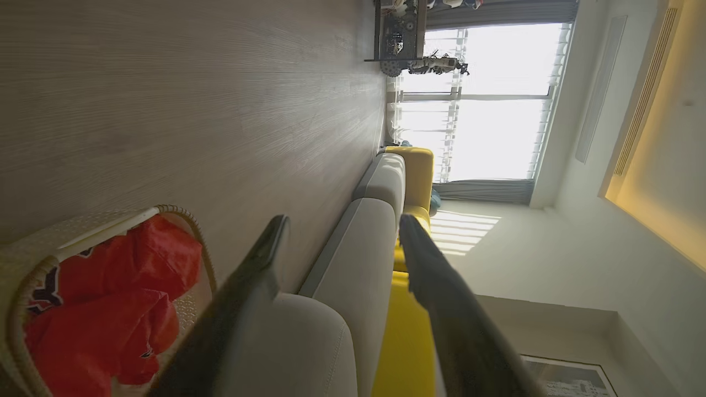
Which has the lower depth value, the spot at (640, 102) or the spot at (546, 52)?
spot at (640, 102)
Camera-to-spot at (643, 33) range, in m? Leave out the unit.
2.57
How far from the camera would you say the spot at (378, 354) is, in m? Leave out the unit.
1.24
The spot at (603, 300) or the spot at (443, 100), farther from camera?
spot at (443, 100)
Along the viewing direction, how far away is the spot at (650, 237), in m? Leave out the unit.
2.41
